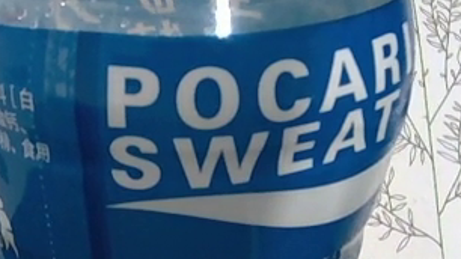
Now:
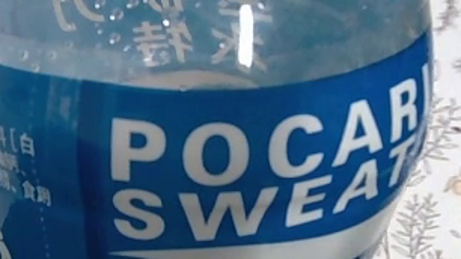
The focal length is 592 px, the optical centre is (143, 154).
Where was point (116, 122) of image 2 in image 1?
moved
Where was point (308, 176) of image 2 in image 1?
moved
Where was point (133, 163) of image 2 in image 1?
moved
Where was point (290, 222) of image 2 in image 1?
moved
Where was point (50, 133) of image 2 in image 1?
moved
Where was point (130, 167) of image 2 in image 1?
moved
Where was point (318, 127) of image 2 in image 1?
moved
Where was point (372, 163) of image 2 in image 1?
moved
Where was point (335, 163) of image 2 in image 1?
moved
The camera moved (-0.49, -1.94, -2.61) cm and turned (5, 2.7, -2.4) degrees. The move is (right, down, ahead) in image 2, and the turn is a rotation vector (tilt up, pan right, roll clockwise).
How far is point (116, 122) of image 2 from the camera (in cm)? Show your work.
Same point in image 1: it moved, so can't triangulate
Depth by eye ≈ 5.3 cm
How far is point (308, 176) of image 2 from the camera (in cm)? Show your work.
Same point in image 1: it moved, so can't triangulate
Depth by eye ≈ 5.5 cm
